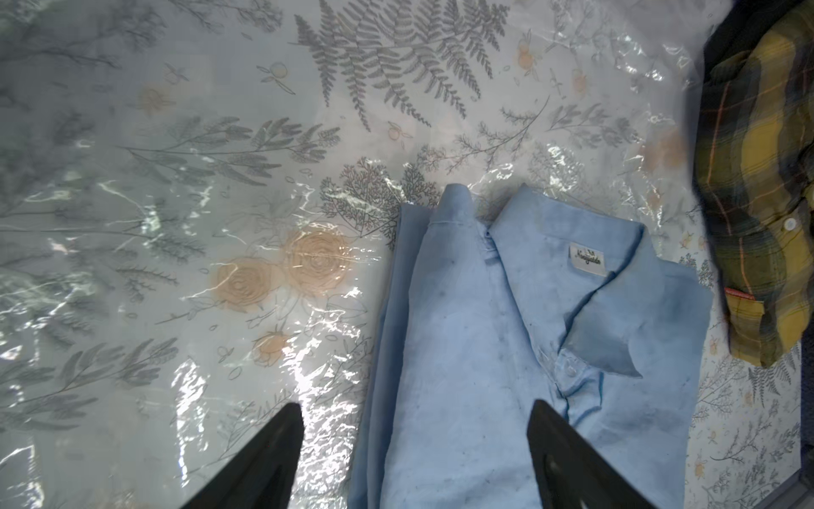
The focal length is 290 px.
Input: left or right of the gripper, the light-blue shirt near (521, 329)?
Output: right
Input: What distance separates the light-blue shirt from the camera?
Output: about 0.196 meters
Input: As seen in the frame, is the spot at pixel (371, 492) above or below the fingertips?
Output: below
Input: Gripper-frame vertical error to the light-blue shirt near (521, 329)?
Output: 0.044 meters down
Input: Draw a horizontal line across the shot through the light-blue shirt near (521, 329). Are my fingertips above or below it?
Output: below
